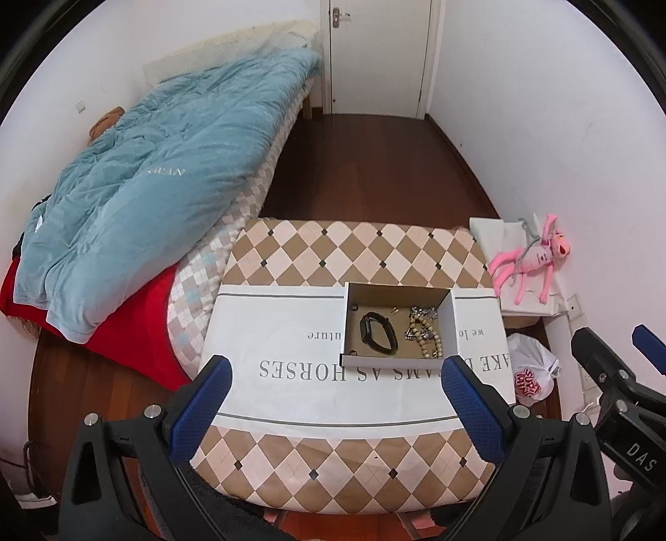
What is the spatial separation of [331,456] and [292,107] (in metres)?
1.343

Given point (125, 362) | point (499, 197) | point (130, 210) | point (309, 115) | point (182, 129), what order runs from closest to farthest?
point (130, 210) < point (125, 362) < point (182, 129) < point (499, 197) < point (309, 115)

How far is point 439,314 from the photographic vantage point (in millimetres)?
436

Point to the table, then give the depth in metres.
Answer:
(357, 246), 0.533 metres

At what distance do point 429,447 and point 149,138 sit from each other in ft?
4.381

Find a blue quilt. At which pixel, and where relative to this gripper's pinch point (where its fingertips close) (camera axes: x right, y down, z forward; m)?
(158, 175), offset (-0.375, -0.263, 0.284)

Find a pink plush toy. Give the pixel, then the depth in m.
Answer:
(531,261), 0.745 m

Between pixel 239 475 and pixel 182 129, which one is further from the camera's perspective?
pixel 182 129

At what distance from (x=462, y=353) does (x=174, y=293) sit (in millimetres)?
550

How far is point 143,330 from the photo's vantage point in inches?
15.44

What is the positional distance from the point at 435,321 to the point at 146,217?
1.903ft

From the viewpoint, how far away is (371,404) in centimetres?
36.7

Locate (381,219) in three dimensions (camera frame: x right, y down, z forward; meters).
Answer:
(0.231, -0.307, 1.212)

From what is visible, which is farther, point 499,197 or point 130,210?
point 499,197

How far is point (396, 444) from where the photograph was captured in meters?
0.331

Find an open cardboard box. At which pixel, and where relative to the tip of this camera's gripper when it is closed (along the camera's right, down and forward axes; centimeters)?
(397, 330), offset (11.0, 4.9, 30.2)

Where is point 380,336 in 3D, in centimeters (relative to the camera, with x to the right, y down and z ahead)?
(7.9, 9.2, 42.7)

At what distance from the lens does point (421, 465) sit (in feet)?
1.009

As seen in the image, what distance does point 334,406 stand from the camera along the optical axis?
1.204ft

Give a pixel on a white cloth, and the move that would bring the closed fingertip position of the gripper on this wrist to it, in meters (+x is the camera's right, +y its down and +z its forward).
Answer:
(271,328), offset (-0.112, 0.046, 0.307)

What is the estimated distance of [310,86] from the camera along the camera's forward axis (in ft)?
4.432

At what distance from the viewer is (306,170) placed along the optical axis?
56.55 inches
